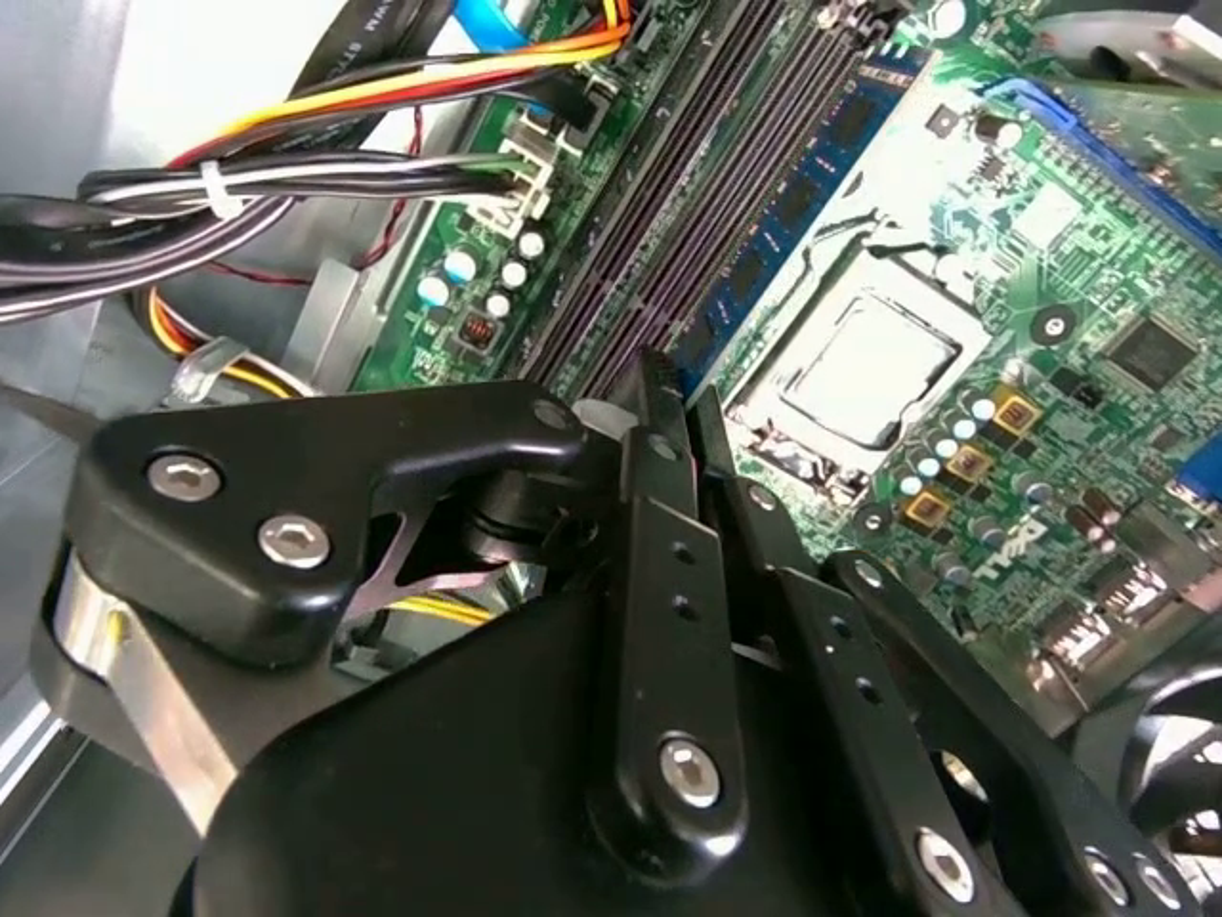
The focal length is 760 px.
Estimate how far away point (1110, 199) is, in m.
0.186
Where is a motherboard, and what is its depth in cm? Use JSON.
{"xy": [927, 247], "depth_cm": 19.1}
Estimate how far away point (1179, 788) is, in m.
0.185
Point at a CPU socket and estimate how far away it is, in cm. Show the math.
Pixel: (881, 342)
Opposite edges: (771, 461), (925, 276)
Size in pixels = √((925 − 771)² + (461 − 276)²) = 241 px
Physical size ≈ 6.4 cm
Distance = focal length × physical size ÷ size in pixels = 760 × 6.4 ÷ 241 = 20.2 cm
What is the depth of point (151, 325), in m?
0.170
